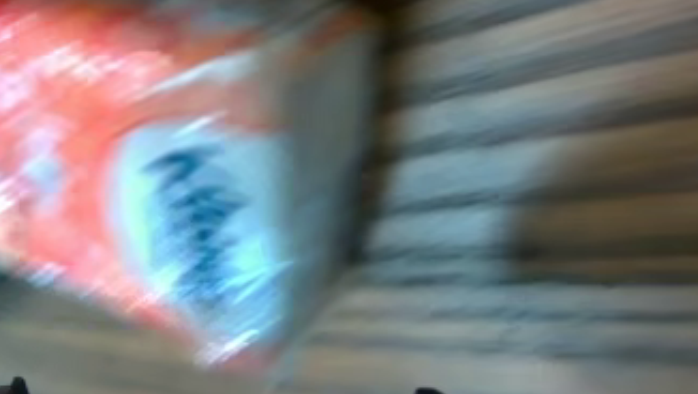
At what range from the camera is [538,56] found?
0.09 m

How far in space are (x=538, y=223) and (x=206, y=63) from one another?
2.04 inches

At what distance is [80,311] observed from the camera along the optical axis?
7.06 inches

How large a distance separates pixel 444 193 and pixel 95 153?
0.05 meters

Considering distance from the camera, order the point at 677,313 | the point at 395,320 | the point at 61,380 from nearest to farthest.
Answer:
the point at 677,313
the point at 395,320
the point at 61,380

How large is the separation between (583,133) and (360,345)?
6.2cm

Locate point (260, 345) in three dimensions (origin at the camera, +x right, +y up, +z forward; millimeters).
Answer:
(-13, -21, 97)

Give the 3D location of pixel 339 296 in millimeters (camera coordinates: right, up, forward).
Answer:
(-2, -18, 129)

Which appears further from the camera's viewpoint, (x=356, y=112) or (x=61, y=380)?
(x=61, y=380)

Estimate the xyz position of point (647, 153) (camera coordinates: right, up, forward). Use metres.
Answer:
(0.034, 0.005, 0.089)

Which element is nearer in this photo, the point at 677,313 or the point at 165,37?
the point at 165,37

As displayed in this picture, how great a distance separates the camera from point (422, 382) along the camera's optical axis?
0.13m

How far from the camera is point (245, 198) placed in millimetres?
82

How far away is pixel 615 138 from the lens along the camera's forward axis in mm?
89

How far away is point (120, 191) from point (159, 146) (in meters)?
0.01

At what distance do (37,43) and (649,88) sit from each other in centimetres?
7.3

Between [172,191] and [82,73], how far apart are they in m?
0.02

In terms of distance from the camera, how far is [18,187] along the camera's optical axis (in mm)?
98

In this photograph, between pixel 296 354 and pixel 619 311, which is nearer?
pixel 619 311

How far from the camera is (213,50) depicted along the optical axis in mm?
75

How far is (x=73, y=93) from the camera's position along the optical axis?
0.276ft

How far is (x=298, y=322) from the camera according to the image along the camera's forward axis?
101 mm

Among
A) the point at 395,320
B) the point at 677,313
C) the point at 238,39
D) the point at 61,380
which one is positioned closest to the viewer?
the point at 238,39
